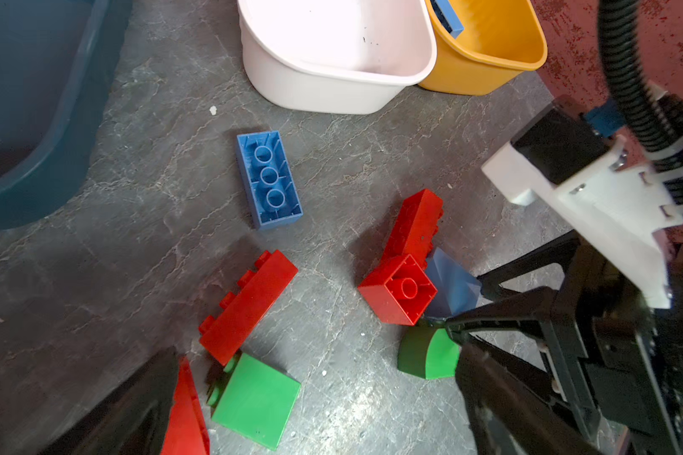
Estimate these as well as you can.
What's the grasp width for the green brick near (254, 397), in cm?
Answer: 4.2 cm
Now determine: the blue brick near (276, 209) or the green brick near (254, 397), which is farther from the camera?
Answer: the blue brick
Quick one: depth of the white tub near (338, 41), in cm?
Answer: 29.2 cm
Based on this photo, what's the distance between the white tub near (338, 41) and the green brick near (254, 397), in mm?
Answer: 293 mm
